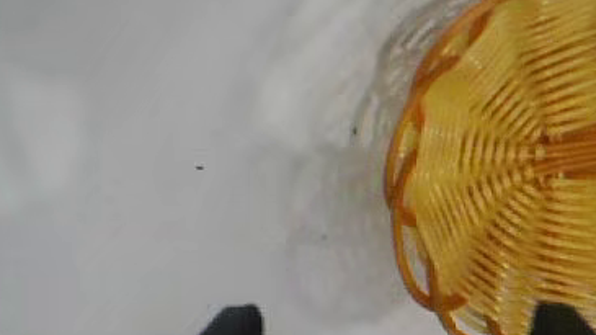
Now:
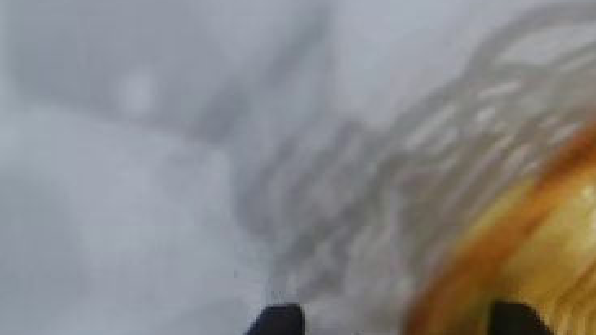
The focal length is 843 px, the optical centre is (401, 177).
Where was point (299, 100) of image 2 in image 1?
out of view
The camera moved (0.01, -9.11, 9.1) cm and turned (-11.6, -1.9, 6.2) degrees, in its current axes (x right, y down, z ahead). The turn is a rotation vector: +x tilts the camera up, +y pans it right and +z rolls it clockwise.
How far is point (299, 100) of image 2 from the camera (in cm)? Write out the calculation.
Match in image 1: out of view, so can't triangulate
Depth by eye ≈ 13.5 cm
